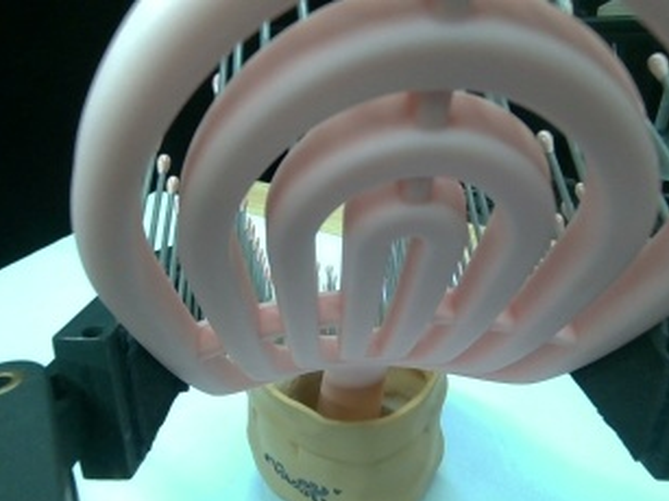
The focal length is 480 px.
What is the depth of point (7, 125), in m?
0.900
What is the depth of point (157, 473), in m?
0.227
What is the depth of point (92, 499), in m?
0.219
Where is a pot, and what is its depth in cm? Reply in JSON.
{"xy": [345, 451], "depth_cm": 15.4}
